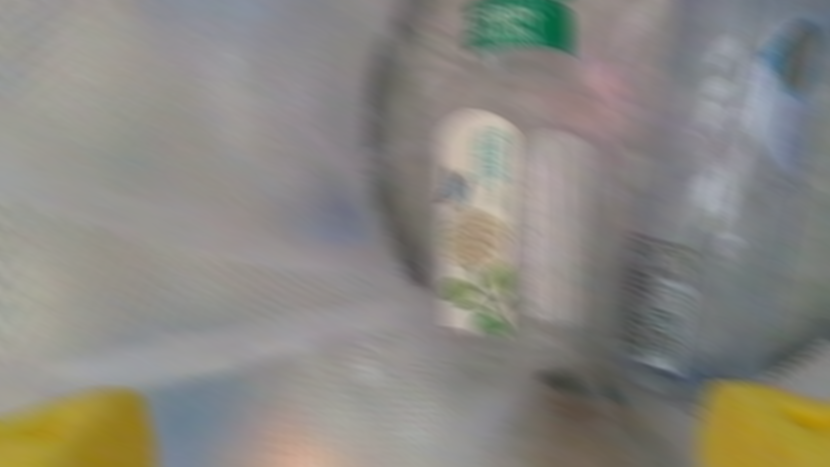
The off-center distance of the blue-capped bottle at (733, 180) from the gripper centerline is 11.0 cm to the right.
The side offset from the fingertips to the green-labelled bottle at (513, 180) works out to 3.4 cm to the right.
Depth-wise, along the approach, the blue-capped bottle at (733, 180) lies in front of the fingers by 15.9 cm.
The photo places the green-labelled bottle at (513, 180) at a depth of 26.4 cm.
